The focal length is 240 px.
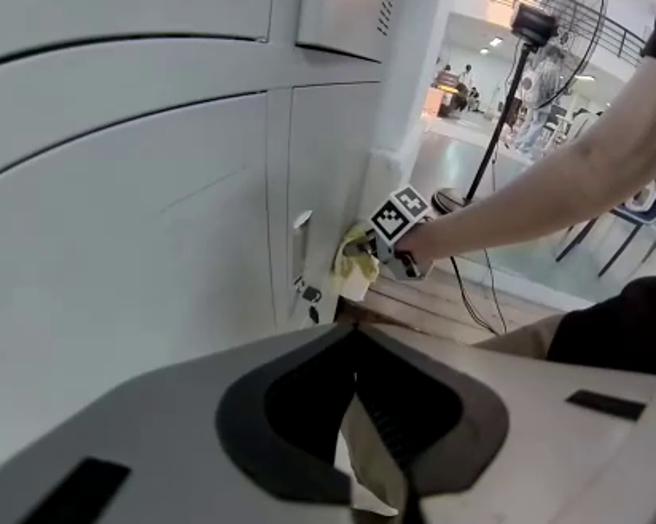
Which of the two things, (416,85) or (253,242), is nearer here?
(253,242)

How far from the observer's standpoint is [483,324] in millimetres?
847

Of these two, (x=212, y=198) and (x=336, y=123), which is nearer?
(x=212, y=198)

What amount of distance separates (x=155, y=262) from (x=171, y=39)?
0.105 metres

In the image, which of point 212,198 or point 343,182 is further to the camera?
point 343,182

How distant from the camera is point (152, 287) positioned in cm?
11.8

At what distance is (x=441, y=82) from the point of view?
2986mm

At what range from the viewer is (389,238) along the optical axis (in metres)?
0.394

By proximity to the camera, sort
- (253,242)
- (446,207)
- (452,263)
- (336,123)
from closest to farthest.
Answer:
1. (253,242)
2. (336,123)
3. (452,263)
4. (446,207)

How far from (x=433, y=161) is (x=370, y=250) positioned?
5.460ft

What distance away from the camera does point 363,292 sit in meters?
0.746

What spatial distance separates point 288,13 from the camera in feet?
0.334

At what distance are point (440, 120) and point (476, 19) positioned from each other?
266.4 centimetres

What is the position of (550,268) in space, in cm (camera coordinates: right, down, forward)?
(115.2, 9.2, 99.2)

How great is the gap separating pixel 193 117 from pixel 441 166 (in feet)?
6.407

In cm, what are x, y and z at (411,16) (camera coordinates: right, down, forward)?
(13.8, -40.7, 25.9)

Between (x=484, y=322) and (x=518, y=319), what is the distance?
19.3 cm

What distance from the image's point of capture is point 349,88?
23.1 centimetres

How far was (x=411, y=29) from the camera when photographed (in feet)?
0.903

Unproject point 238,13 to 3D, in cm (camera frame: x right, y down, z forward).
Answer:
(-4.9, -12.0, 7.7)

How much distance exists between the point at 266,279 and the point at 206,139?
0.159 metres

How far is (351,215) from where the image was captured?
480 mm

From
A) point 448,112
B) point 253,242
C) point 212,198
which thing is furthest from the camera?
point 448,112
